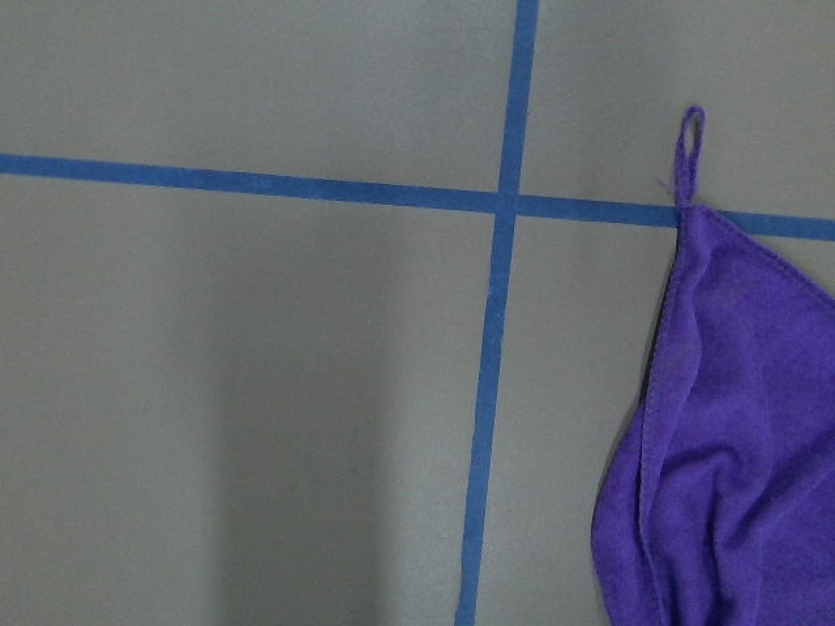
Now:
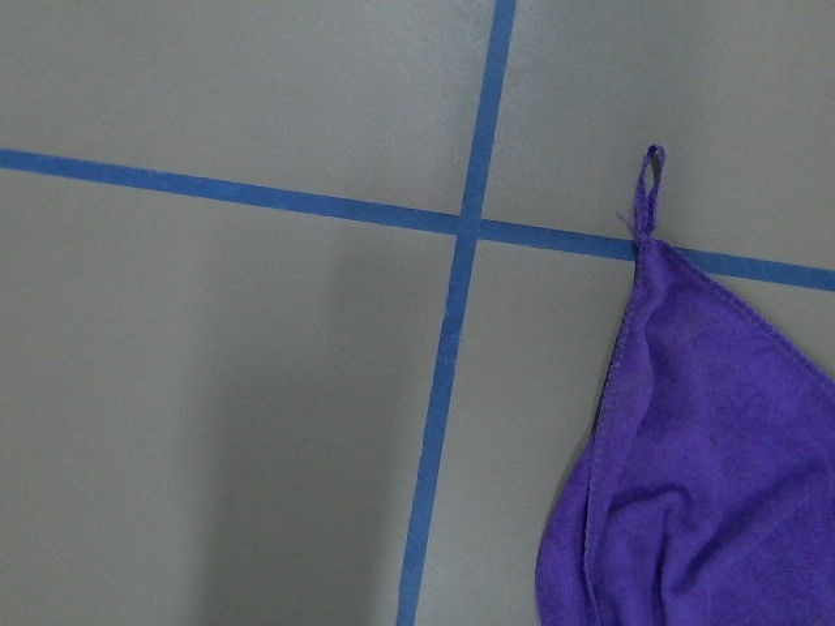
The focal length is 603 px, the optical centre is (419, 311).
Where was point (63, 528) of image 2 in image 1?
[130, 526]
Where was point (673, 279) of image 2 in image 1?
[717, 244]
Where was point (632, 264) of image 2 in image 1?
[674, 230]
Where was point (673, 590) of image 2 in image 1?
[726, 545]
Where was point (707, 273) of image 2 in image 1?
[751, 235]
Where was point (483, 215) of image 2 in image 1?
[520, 191]
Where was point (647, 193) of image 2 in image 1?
[687, 157]
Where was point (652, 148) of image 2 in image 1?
[692, 109]
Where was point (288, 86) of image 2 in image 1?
[312, 70]
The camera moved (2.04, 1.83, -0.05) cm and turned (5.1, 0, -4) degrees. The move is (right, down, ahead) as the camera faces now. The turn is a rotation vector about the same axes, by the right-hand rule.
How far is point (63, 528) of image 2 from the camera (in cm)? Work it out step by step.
In image 1: (130, 526)
Lens distortion: small
Corrected for the turn = (130, 526) rotated by (-5.1, 0, 4) degrees = (103, 567)
Disparity in x = 103 - 63 = 40 px
Pixels from centre = 103 - 419 = -316 px
Depth = (focal length * move right - pixels from centre * move ahead) / disparity = (603 * 2.04 - (-316) * (-0.05)) / 40 = (1230.12 - 15.8) / 40 = 1214.32 / 40 = 30.4 cm
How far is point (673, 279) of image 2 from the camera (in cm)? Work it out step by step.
In image 1: (717, 244)
Lens distortion: small
Corrected for the turn = (717, 244) rotated by (-5.1, 0, 4) degrees = (718, 319)
Disparity in x = 718 - 673 = 45 px
Pixels from centre = 718 - 419 = 299 px
Depth = (focal length * move right - pixels from centre * move ahead) / disparity = (603 * 2.04 - 299 * (-0.05)) / 45 = (1230.12 - (-14.95)) / 45 = 1245.07 / 45 = 27.7 cm
